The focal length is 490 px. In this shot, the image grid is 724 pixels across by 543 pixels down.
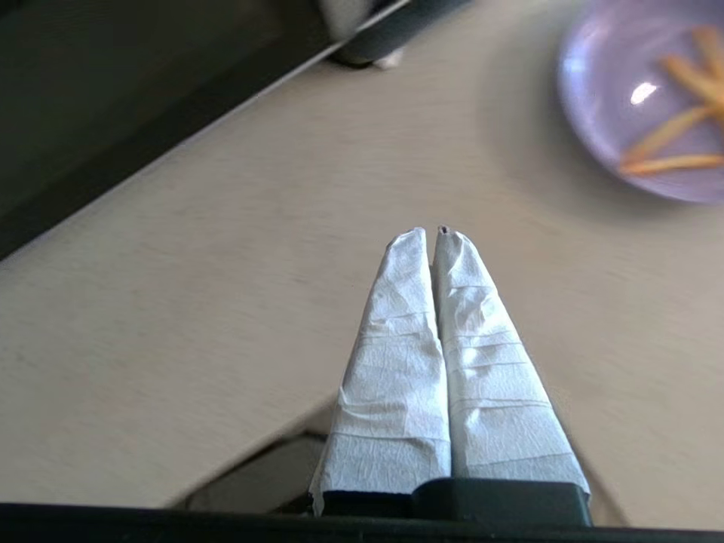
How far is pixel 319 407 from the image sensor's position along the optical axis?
356 mm

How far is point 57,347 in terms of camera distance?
14.79 inches

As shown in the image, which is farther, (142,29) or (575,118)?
(575,118)

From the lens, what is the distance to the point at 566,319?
0.35 metres

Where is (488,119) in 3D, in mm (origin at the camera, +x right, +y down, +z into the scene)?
(100, -121, 383)

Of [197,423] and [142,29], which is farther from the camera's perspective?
[197,423]

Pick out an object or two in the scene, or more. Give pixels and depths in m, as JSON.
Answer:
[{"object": "microwave", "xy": [85, 113], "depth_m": 0.285}]

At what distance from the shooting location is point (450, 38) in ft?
1.30

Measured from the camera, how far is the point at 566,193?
369mm

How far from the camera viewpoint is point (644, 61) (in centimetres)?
38.1

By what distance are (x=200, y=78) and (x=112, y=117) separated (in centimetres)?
5.9

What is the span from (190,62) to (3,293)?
24.1 cm

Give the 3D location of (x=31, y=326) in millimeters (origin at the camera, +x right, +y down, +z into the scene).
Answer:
(-253, 42, 379)

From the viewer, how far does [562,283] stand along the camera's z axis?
14.13 inches

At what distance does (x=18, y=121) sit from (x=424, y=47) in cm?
28.8

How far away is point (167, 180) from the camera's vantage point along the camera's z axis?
392 millimetres

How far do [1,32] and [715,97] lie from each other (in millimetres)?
463
